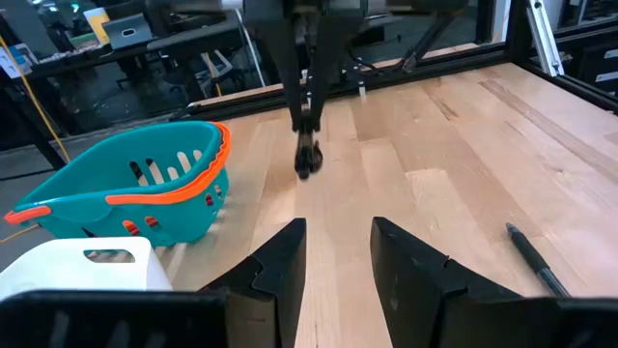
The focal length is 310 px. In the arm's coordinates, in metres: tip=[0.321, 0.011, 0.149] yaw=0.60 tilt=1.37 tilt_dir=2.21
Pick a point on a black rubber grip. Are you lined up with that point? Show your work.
Black rubber grip: at (537, 264)
Where the gripper would land if lowered vertically: below the image
Gap right in the image ≈ 0.144 m
Gap up in the image ≈ 0.094 m
Image right, in the arm's axes = (cos(yaw), sin(yaw)) = (cos(0.60), sin(0.60)) = (0.825, 0.565)
Image up, in the arm's axes = (-sin(yaw), cos(yaw)) = (-0.565, 0.825)
Move = gap right × image right + gap up × image up = 0.144 × (0.825, 0.565) + 0.094 × (-0.565, 0.825) = (0.066, 0.159) m
Target = tip + move = (0.321, 0.011) + (0.066, 0.159) = (0.387, 0.170) m
Distance to move = √(0.066² + 0.159²) = 0.172 m
Lined up (within 0.02 m)? 0.172 ≥ 0.02, so no
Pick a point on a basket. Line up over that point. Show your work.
Basket: at (133, 178)
Where the gripper would land if lowered vertically: below the image
Gap right in the image ≈ -0.307 m
Gap up in the image ≈ 0.309 m
Image right, in the arm's axes = (cos(yaw), sin(yaw)) = (cos(0.60), sin(0.60)) = (0.825, 0.565)
Image up, in the arm's axes = (-sin(yaw), cos(yaw)) = (-0.565, 0.825)
Move = gap right × image right + gap up × image up = -0.307 × (0.825, 0.565) + 0.309 × (-0.565, 0.825) = (-0.428, 0.081) m
Target = tip + move = (0.321, 0.011) + (-0.428, 0.081) = (-0.107, 0.092) m
Distance to move = √((-0.428)² + 0.081²) = 0.436 m
Lined up already (within 0.02 m)? 0.436 ≥ 0.02, so no
